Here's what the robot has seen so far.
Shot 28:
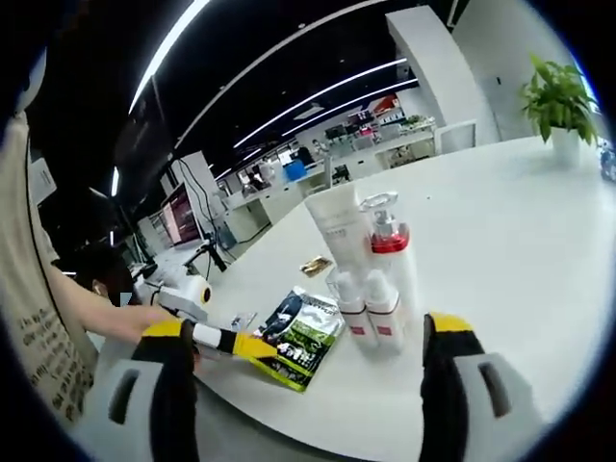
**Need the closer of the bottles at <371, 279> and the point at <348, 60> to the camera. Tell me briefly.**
the bottles at <371, 279>

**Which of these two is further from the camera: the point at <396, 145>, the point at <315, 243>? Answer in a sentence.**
The point at <396, 145> is more distant.

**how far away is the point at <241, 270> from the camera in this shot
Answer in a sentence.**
The point at <241, 270> sits about 0.652 m away.

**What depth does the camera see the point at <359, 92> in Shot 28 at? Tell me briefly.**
4.425 m.

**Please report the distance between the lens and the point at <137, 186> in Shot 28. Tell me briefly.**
Looks like 0.618 m.

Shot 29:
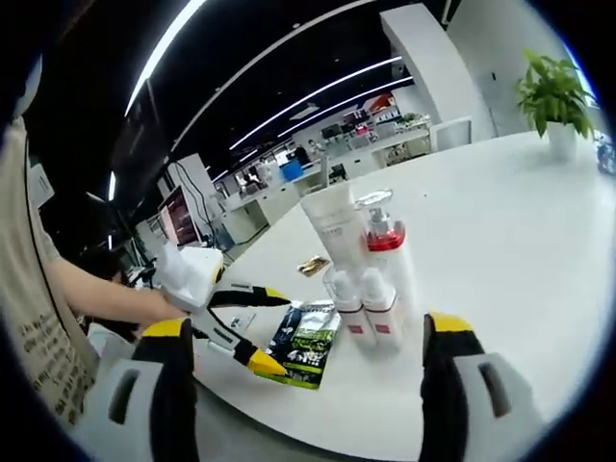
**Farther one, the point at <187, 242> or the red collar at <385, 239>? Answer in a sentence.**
The point at <187, 242> is deeper.

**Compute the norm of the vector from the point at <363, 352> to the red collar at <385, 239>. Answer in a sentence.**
That's roughly 0.147 m.

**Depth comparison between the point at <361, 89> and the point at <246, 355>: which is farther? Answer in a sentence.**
The point at <361, 89> lies farther out.

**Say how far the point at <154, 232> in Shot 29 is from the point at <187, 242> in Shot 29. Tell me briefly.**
~4.969 m

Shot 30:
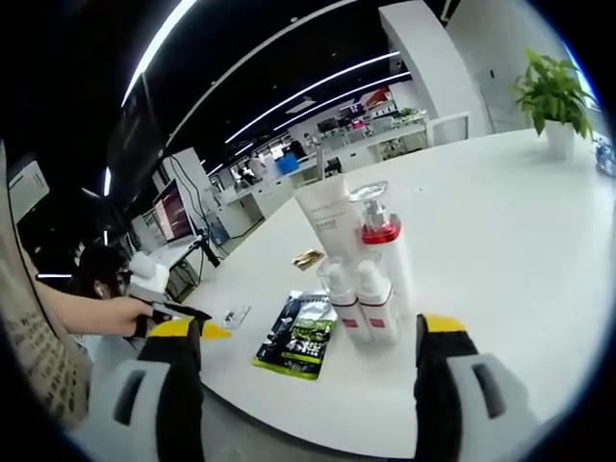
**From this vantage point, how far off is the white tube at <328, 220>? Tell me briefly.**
Close to 0.211 m.

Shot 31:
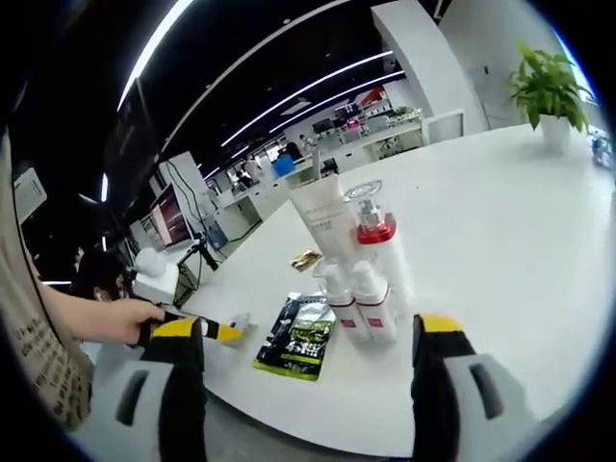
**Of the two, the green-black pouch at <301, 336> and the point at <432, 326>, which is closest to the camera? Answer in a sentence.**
The point at <432, 326> is in front.

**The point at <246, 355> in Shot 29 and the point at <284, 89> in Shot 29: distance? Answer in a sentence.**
It comes to 4.458 m.

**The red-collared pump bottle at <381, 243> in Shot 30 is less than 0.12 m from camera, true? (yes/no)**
No

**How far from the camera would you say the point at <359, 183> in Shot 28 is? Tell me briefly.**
Around 1.068 m.

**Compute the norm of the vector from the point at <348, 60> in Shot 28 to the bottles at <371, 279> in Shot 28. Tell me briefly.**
Just about 4.331 m.

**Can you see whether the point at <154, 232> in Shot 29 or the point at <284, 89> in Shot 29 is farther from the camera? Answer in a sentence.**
It's the point at <154, 232> in Shot 29.

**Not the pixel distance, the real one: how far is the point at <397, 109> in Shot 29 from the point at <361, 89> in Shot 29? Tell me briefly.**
About 1.104 m, straight-line.

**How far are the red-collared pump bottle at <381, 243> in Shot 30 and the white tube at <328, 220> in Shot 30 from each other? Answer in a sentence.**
I get 0.060 m.

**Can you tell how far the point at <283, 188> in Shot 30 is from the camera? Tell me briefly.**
Roughly 2.859 m from the viewpoint.

